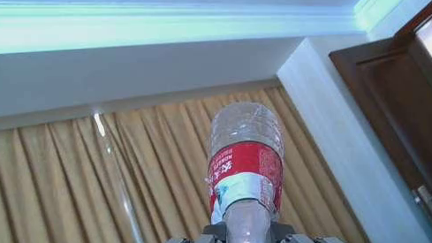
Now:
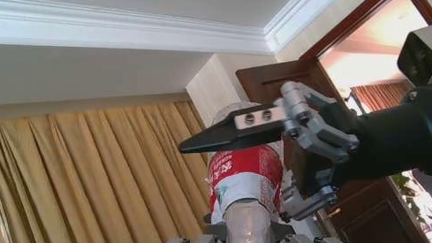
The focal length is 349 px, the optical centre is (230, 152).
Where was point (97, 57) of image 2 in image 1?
[199, 51]
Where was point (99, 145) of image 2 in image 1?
[199, 132]
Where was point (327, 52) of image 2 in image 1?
[426, 26]
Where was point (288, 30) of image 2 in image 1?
[381, 6]
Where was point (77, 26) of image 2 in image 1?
[182, 24]
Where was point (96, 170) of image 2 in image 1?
[198, 155]
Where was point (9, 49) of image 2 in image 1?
[130, 50]
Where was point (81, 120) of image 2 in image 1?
[182, 110]
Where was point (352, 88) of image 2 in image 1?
out of view
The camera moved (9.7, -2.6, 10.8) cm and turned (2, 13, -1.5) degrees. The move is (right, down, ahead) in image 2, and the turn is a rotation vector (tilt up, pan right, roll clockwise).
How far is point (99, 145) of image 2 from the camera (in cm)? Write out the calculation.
Same point in image 1: (199, 132)
Lens distortion: small
Corrected for the turn = (199, 132) rotated by (-2, -13, 1.5) degrees = (117, 142)
Disparity in x = 117 − 99 = 18 px
Pixels from centre = 117 − 230 = -113 px
Depth = (focal length × move right − pixels from centre × move ahead) ÷ disparity = (349 × 9.7 − (-113) × 10.8) ÷ 18 = (3385.3 − (-1220.4)) ÷ 18 = 4605.7 ÷ 18 = 255.9 cm
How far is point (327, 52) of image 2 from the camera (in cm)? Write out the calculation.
Same point in image 1: (426, 26)
Lens distortion: small
Corrected for the turn = (426, 26) rotated by (-2, -13, 1.5) degrees = (333, 54)
Disparity in x = 333 − 327 = 6 px, too small to triangulate
Depth ≈ 274.9 cm
